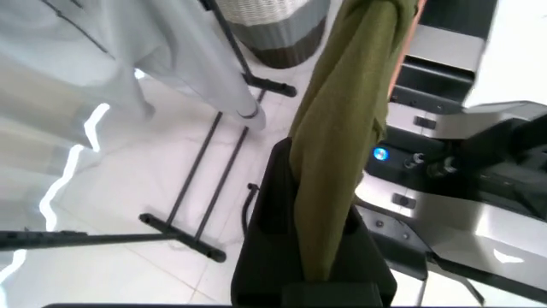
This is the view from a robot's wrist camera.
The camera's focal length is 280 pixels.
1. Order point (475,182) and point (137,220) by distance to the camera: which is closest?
Point (475,182).
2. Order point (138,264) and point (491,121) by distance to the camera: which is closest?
Point (491,121).
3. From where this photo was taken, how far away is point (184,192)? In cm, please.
116.2 cm.
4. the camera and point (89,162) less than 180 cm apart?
Yep.
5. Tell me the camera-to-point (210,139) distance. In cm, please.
121.0 cm.
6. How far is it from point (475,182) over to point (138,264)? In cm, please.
119.8 cm.
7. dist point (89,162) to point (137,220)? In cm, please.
39.9 cm.
